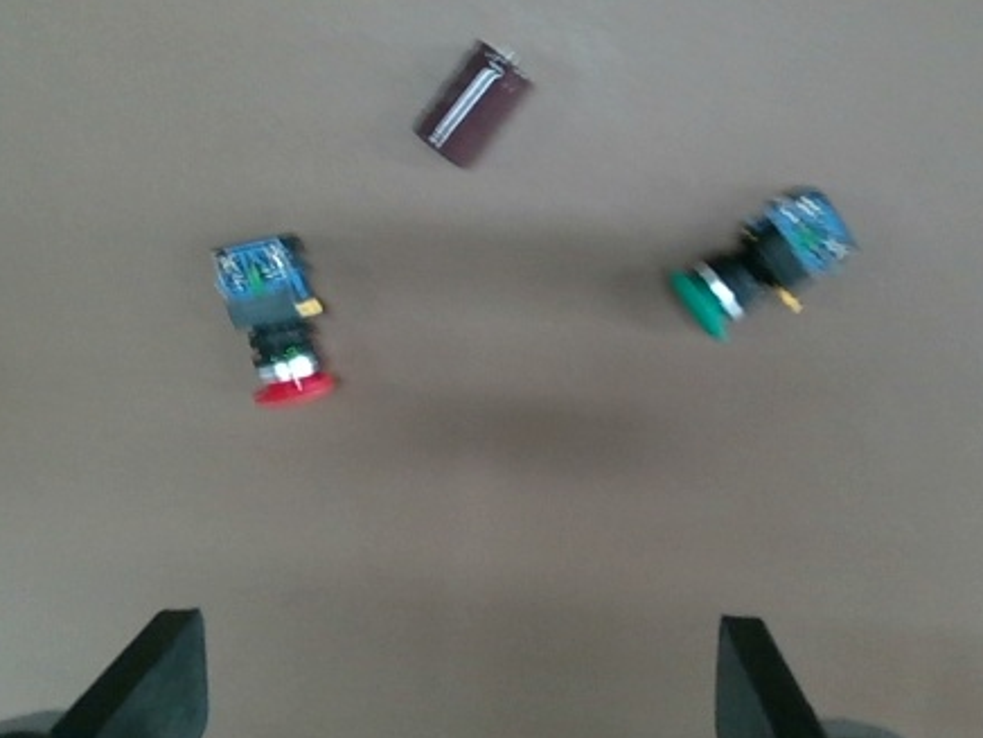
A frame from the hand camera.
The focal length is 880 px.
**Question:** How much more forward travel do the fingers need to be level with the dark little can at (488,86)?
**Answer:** about 24.2 centimetres

